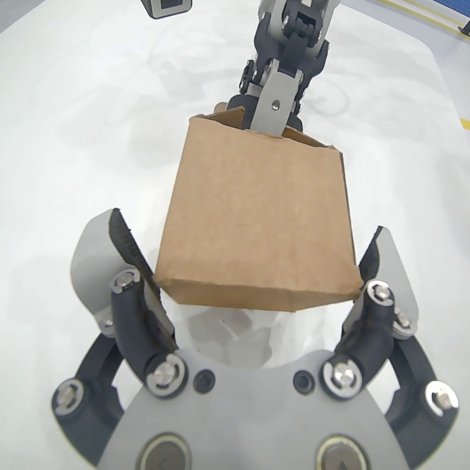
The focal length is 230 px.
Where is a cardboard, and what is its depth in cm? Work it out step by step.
Position in the image: (256, 231)
Edge pixels: (170, 202), (349, 217)
Span in pixels = sqrt((349 - 170)^2 + (217 - 202)^2) = 180 px
True span ≈ 8.0 cm
Depth = focal length * true span / span in pixels = 230 * 8.0 / 180 = 10.2 cm
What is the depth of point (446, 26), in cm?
220.7
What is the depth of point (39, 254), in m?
0.14
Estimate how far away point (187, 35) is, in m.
0.27
